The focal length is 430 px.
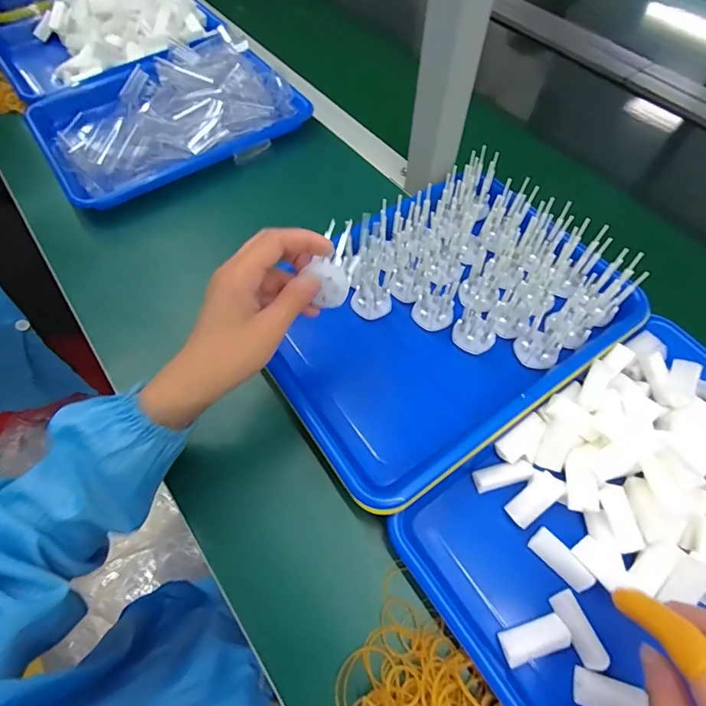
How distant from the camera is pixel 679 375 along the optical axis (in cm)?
37.2

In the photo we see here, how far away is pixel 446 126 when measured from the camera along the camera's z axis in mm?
445

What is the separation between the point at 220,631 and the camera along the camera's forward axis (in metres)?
0.370

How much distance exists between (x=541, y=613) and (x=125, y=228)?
0.581 m

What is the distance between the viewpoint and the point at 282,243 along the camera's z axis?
0.293m

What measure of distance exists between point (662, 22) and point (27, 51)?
195.0 cm

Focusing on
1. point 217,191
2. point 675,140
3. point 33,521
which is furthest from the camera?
point 675,140

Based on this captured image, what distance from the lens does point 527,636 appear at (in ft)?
0.980

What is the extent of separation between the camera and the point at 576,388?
36.6 cm

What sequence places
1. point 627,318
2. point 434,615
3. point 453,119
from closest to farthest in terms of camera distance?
1. point 434,615
2. point 627,318
3. point 453,119

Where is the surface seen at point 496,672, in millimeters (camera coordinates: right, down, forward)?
(98, 217, 290)

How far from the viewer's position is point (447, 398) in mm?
403

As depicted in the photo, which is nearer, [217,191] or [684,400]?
[684,400]

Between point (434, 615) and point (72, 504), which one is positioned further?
point (434, 615)

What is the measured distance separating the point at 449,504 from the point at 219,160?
49.4 centimetres

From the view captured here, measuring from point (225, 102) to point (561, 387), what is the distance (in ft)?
1.758

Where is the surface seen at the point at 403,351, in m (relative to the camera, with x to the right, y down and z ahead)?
(0.049, -0.001, 0.417)

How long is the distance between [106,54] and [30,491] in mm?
688

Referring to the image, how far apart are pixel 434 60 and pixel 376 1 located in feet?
5.460

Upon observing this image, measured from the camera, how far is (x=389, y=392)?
406 mm

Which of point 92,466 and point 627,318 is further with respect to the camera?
point 627,318

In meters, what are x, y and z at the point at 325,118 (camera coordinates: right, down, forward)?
(-0.038, -0.326, 0.592)

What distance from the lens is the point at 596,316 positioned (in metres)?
0.401
